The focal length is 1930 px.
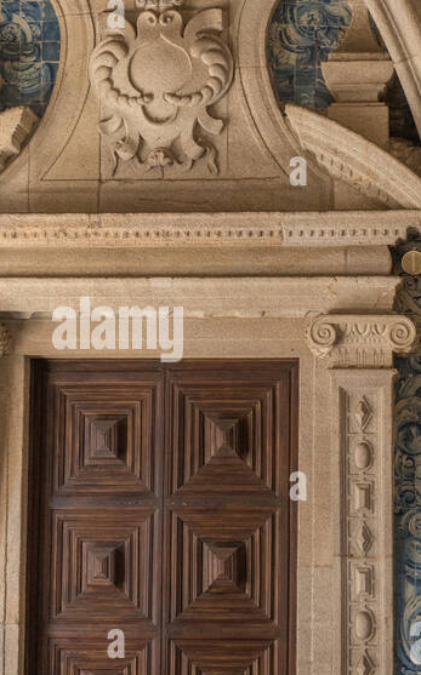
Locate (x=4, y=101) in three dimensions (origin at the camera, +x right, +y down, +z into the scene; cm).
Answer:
(-77, -89, 724)

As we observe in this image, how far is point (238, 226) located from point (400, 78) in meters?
0.75

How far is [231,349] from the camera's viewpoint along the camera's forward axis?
695 centimetres

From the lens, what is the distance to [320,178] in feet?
22.7

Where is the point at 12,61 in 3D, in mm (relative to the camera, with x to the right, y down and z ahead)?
(-744, -1041, 7259)

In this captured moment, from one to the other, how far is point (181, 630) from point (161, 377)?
3.05 feet

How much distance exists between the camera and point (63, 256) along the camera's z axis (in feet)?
22.6

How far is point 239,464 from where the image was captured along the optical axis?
7043 millimetres

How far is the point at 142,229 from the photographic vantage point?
6774 mm

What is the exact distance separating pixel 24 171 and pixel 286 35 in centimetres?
108

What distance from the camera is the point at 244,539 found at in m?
7.01

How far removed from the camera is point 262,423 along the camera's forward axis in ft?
23.2

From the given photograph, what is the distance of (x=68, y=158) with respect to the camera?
708 cm

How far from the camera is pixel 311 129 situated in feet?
22.5

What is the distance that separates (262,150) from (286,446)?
107cm

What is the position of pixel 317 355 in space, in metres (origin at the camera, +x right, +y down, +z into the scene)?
(0.38, 0.06, 6.82)

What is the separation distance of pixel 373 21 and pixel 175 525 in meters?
1.95

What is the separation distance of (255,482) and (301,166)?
1.16m
